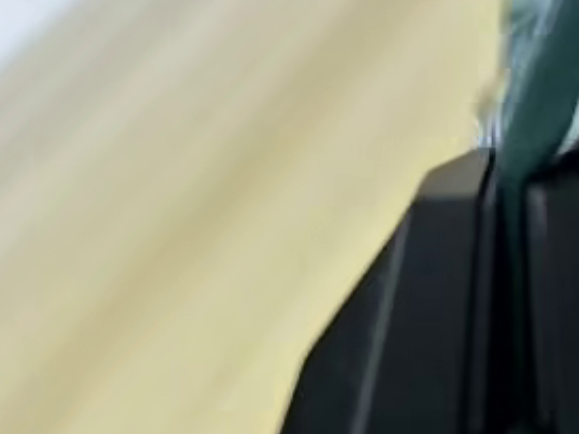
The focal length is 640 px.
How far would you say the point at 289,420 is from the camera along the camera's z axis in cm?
6.3

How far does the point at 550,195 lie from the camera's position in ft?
0.230

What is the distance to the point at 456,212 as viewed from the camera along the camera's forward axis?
0.234 ft

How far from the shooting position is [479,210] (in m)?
0.071

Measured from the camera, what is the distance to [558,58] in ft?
0.256
